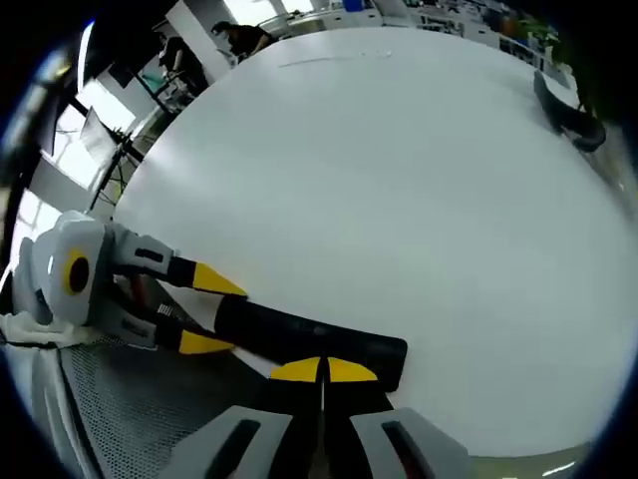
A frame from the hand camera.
What is the Euclidean distance between the surface at 457,159 and the surface at 443,260 in cm? Just the number.
11.5
In three-dimensional space, how far apart are the surface at 408,368 and the surface at 350,101 in cm? Just the number.
32.6
The surface at 321,188 is how far from the camera in cm? Just the number.
20.0
distance the surface at 219,125 and the surface at 321,188
In cm, please. Just the number.
32.5
Looking at this photo, is the surface at 219,125 farther from the camera than the surface at 457,159? (Y/N)
Y
Give me the range from the camera to the surface at 443,260. In cm, please. Just the number.
14.4
